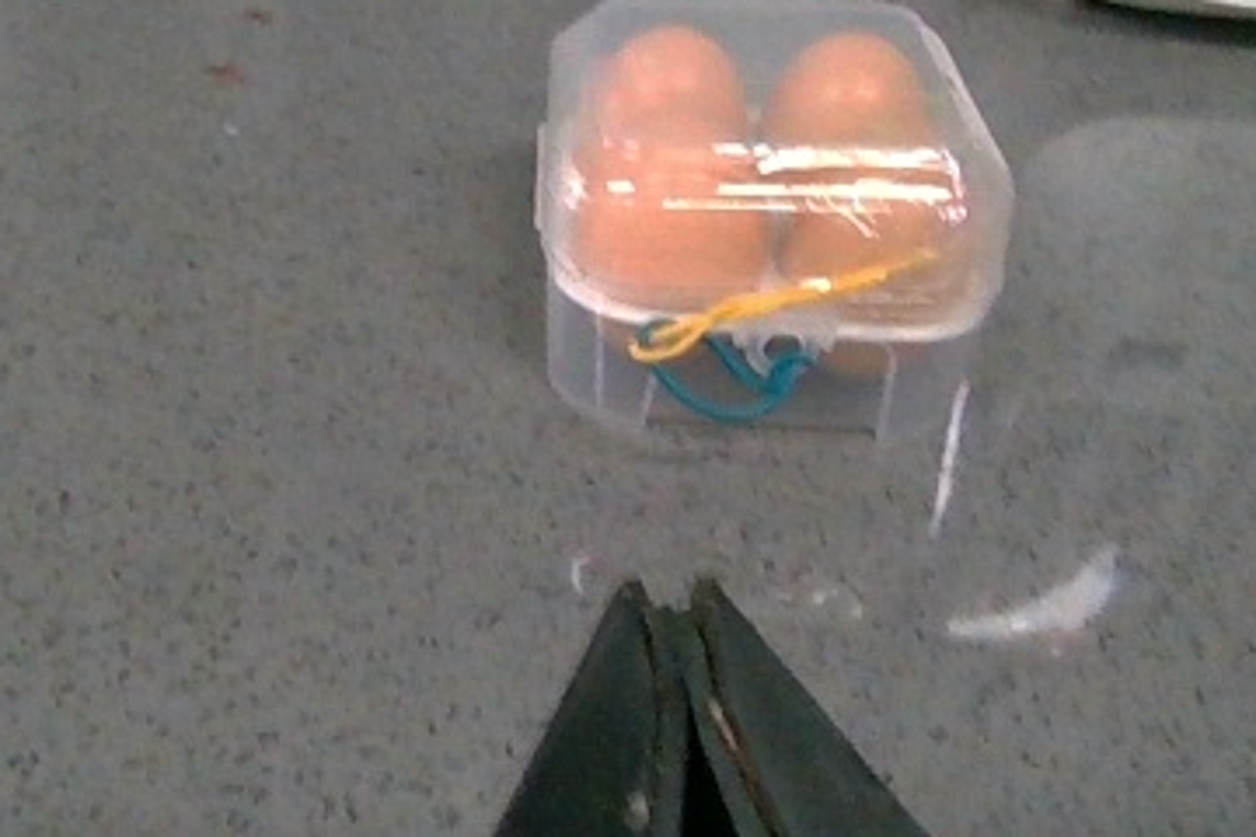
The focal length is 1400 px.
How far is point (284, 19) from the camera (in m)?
0.49
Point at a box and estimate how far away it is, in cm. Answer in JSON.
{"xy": [779, 207], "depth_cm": 29.6}
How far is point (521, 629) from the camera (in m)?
0.26
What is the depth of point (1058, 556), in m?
0.28
